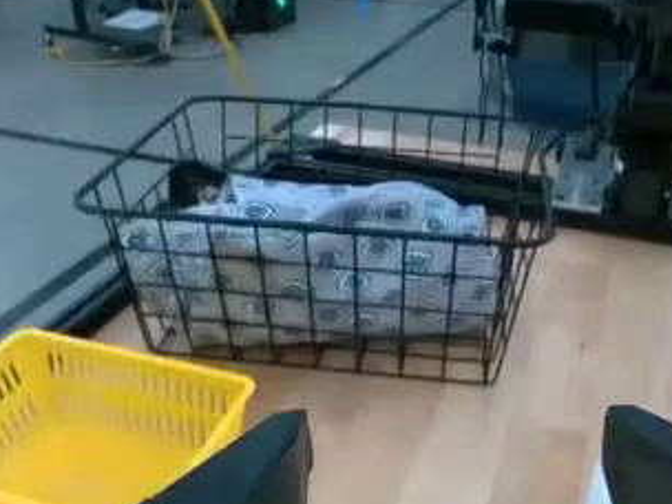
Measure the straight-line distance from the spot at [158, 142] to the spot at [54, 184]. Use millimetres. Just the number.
508
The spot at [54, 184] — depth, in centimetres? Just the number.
271.4
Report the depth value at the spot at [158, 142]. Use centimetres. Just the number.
307.5
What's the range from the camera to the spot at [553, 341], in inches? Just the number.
19.8
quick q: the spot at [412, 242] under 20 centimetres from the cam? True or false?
false
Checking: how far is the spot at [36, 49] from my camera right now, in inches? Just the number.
167.9
